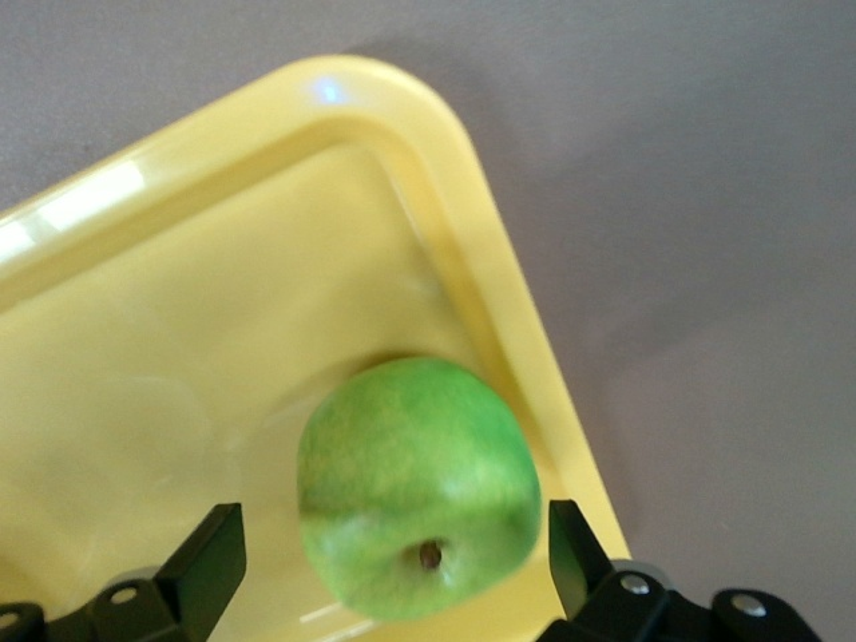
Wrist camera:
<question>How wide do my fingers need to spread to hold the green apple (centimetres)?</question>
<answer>7.5 centimeters</answer>
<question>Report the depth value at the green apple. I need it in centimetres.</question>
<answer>14.5 centimeters</answer>
